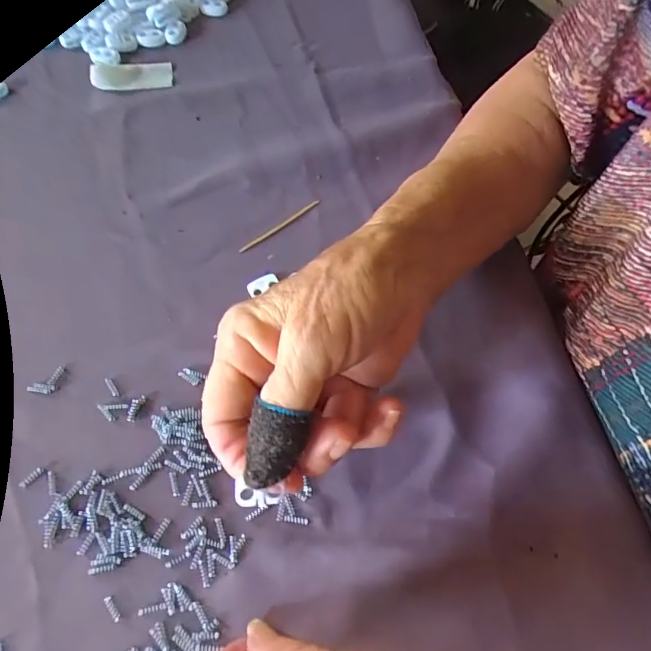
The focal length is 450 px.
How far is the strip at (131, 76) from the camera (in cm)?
33.2
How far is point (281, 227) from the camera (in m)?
0.280
